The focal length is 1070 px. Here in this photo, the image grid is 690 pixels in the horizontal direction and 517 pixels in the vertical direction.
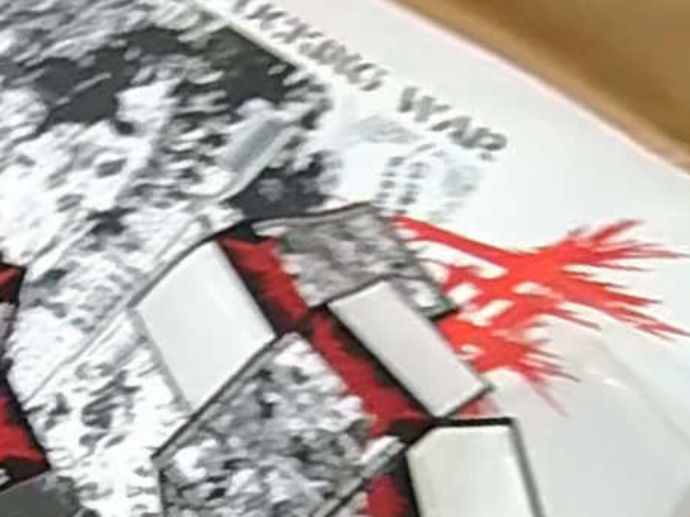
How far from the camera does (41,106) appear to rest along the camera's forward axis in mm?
728

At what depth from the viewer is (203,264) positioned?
644 millimetres

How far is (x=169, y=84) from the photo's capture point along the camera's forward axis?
759mm

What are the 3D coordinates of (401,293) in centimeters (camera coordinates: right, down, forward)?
(3.2, 2.3, 69.4)

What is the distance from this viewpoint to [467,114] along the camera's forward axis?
791mm

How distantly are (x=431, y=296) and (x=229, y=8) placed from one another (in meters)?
0.268

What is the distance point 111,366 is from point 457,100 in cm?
31.5

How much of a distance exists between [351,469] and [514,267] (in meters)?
0.203

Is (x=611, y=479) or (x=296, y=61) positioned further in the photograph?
(x=296, y=61)

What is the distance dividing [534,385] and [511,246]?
100mm

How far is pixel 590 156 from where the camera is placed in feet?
2.581

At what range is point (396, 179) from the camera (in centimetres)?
75.6

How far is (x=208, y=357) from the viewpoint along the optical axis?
2.081 ft

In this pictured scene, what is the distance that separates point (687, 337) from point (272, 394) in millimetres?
272

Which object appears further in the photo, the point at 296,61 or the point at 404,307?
the point at 296,61

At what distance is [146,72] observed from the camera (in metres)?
0.760

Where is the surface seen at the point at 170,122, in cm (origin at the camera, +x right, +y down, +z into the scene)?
(-12.0, -9.4, 74.2)

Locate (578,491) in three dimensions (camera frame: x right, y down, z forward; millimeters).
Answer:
(131, 136, 657)

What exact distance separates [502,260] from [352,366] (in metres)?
0.162

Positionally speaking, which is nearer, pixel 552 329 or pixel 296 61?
pixel 552 329

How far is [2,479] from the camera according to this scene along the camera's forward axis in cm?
58.9
